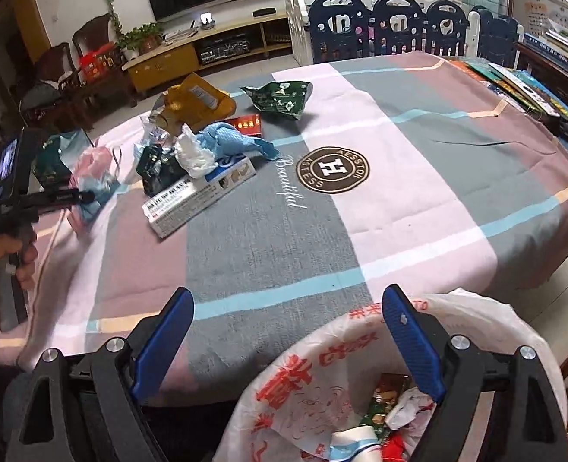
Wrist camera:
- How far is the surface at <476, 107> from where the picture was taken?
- Approx. 33.5 centimeters.
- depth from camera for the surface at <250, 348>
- Approx. 18.9 centimeters.
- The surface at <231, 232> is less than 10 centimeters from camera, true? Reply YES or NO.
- NO.
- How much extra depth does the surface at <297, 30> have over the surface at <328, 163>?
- Approx. 109.4 centimeters.
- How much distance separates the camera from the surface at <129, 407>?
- Approx. 4.8 centimeters.
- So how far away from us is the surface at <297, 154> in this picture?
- Approx. 31.7 centimeters.
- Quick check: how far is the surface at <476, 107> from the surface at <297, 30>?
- Approx. 155.4 centimeters.
